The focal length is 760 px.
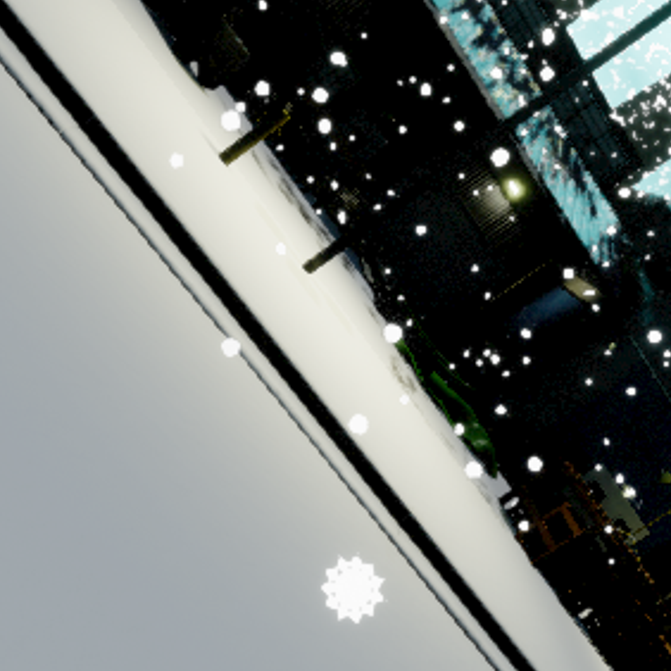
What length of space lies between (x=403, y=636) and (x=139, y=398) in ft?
10.3

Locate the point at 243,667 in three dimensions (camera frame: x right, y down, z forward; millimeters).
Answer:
(-458, 1706, 3900)

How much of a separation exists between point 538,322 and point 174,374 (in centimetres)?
2188

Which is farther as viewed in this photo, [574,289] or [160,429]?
[574,289]

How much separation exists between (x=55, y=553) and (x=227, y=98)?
17.1 m

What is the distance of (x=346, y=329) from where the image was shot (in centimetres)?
1194

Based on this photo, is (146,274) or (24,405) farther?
(146,274)

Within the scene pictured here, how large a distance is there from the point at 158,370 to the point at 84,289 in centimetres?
72

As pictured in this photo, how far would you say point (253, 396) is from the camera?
6779 millimetres

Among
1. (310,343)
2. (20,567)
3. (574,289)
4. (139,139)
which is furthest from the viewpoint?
(574,289)

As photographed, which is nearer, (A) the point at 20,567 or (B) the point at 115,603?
(A) the point at 20,567

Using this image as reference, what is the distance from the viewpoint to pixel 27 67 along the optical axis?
675 cm

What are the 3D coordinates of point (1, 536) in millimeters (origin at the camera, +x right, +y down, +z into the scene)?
(-1283, 783, 3022)

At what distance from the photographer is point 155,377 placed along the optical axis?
5.23 meters

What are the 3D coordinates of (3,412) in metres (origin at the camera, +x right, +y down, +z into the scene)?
(-1.48, 0.35, 3.52)

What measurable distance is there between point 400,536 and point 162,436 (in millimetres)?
3914

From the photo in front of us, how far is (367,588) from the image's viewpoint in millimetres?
1823

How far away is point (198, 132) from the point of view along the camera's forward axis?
36.8 ft

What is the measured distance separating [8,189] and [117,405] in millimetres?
1685

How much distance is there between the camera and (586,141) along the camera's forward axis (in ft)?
96.3

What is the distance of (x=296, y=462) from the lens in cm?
667

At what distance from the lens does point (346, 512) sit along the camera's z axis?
7026 millimetres

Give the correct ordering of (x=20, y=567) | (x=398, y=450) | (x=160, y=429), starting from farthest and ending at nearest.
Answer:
(x=398, y=450)
(x=160, y=429)
(x=20, y=567)
